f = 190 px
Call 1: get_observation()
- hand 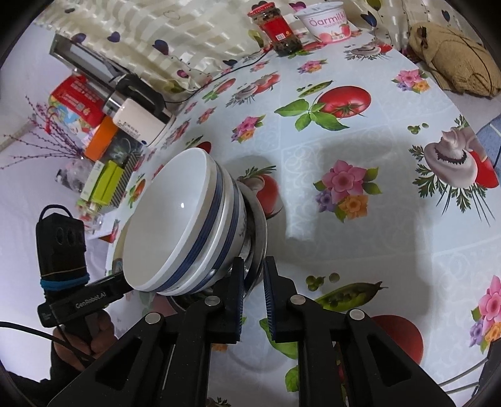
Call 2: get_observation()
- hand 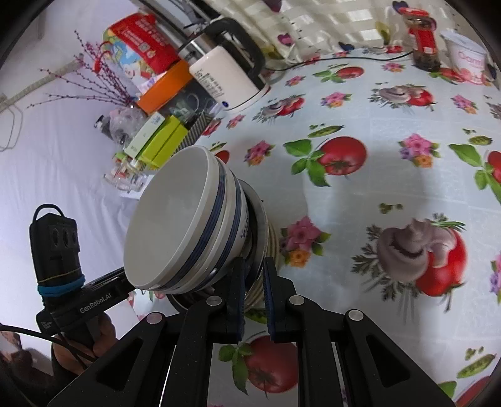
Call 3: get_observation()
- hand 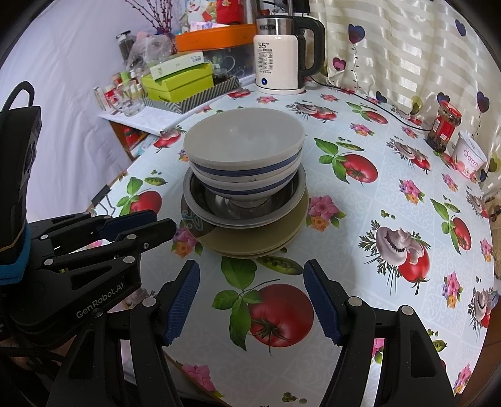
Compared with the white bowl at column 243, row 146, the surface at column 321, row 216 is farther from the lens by 4.6 centimetres.
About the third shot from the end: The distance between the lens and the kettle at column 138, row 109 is 44.0 centimetres.
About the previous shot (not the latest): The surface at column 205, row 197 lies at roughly 10.0 centimetres from the camera.
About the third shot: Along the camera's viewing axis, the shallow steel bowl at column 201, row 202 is 19.3 centimetres out.
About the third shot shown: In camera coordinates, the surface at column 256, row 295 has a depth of 18.7 centimetres.
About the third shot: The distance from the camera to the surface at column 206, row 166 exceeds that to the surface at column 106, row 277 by 6.9 centimetres.
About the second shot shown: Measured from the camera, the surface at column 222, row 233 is 10.7 centimetres away.
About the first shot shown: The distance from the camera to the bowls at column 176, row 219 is 16.8 centimetres.
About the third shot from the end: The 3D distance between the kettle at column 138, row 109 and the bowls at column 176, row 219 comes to 48.9 centimetres.
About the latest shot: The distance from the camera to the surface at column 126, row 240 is 10.6 centimetres.
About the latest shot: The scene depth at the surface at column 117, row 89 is 44.2 centimetres.
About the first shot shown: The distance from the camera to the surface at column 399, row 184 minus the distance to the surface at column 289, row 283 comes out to 2.4 centimetres.
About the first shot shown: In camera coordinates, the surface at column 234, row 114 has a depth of 30.5 centimetres.
